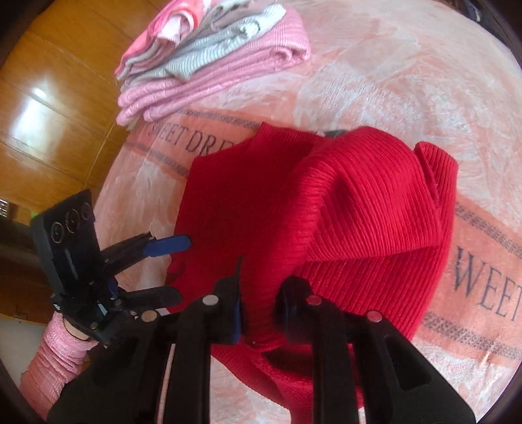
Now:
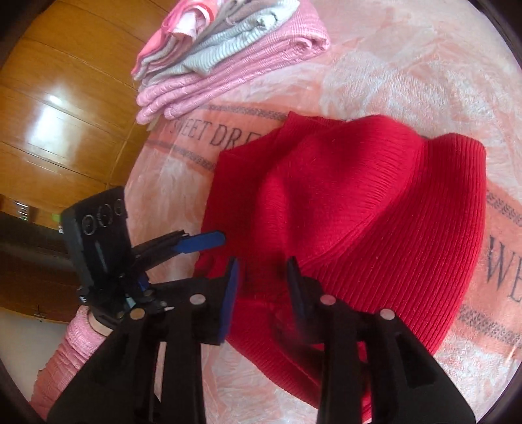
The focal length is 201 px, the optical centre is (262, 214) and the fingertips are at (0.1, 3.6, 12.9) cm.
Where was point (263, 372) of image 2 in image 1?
[235, 374]
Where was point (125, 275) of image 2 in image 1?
[95, 281]
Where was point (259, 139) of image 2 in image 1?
[232, 148]
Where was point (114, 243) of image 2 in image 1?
[83, 248]
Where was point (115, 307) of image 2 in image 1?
[88, 315]
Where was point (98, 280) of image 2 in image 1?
[69, 287]
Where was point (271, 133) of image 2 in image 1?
[244, 142]
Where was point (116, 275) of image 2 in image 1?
[86, 282]
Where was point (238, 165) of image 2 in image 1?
[210, 173]
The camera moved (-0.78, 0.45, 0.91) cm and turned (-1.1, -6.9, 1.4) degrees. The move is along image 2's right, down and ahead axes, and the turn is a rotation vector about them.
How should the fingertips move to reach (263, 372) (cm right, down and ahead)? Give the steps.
Match in image 1: (235, 374)
Lens distortion: too large to triangulate
Depth ~ 14.0 cm
Right of the camera ~ 0.1 cm
Down from the camera ~ 14.4 cm
From the fingertips = (right, down, depth) - fingertips = (0.1, 14.4, 14.0) - (0.1, 3.6, 12.9) = (0.0, 10.8, 1.1) cm
Between the fingers? no
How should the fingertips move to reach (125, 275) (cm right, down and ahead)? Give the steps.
Match in image 1: (95, 281)
Lens distortion: too large to triangulate
Depth ~ 14.6 cm
Right of the camera ~ -12.5 cm
Down from the camera ~ 5.6 cm
From the fingertips = (right, down, depth) - fingertips = (-12.5, 5.6, 14.6) - (0.1, 3.6, 12.9) = (-12.6, 2.0, 1.7) cm
Between the fingers? no
